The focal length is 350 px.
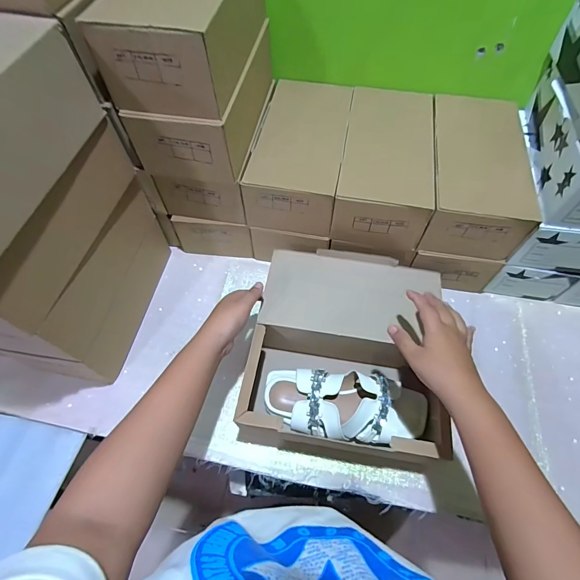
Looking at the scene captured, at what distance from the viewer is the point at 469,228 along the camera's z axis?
508 millimetres

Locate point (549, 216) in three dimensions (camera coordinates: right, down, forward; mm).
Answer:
(356, -101, 479)

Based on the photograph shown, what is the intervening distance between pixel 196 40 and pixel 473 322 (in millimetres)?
580

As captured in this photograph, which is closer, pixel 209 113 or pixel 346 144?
pixel 209 113

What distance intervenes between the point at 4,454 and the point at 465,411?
628 millimetres

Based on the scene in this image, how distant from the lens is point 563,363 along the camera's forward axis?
1.878ft

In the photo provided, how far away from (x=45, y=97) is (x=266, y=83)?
1.215ft

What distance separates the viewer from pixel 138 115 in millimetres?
443

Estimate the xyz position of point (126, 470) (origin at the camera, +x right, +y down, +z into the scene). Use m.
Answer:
(-0.148, 0.163, 0.316)

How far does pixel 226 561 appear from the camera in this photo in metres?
0.212

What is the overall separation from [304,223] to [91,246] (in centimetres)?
30.8

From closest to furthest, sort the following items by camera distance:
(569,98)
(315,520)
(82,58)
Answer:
(315,520), (82,58), (569,98)

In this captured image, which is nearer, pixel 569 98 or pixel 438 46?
pixel 569 98

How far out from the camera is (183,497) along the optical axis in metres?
1.147

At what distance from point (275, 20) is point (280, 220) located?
0.322 metres

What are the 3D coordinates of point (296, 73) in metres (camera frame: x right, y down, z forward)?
(0.012, -0.381, 0.615)

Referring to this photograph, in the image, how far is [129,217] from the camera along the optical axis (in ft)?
1.738

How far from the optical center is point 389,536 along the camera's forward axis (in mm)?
1098

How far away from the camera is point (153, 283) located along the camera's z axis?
2.100ft

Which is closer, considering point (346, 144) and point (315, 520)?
point (315, 520)

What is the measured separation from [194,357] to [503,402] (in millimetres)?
477

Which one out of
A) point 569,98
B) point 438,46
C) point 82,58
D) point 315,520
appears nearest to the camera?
point 315,520

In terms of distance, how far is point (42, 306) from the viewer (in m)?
0.396
